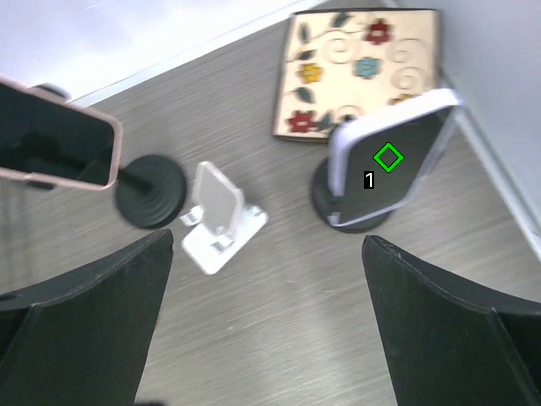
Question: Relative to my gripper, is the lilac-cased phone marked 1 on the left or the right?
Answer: right

